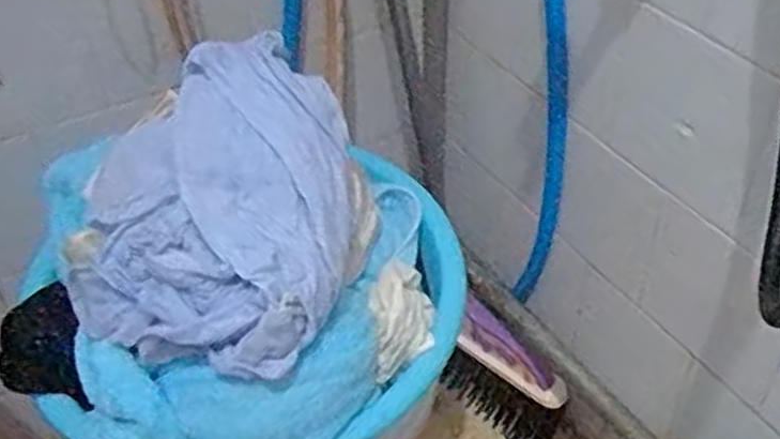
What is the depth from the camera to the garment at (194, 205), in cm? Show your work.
Edge pixels: (267, 31), (267, 381)
True size parallel to the image plane ≈ 24.1 cm
Apparent size = 381 - 31 = 350 px
Focal length ≈ 810 px
Distance = focal length × true size / apparent size = 810 × 24.1 / 350 = 55.8 cm
